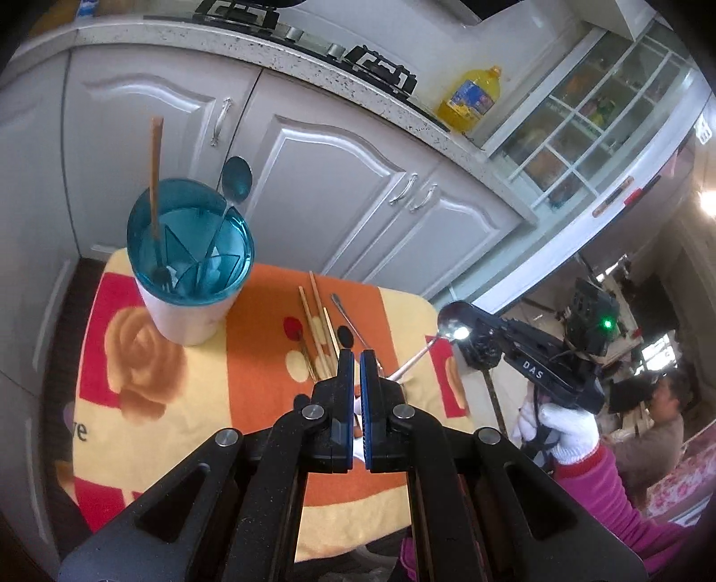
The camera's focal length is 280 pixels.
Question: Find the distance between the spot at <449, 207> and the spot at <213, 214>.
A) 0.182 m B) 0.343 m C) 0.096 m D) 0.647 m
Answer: D

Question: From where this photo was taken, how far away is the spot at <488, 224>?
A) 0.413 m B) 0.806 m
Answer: B

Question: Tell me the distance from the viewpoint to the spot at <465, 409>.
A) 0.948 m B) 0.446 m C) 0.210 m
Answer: B

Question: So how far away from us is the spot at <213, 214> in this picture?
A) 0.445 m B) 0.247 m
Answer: B

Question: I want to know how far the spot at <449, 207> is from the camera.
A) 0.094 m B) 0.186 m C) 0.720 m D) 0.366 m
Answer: C

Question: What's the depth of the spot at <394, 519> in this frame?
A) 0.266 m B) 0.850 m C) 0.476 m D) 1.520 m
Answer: A

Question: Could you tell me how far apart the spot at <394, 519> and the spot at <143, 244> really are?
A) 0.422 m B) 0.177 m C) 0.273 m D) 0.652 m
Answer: A

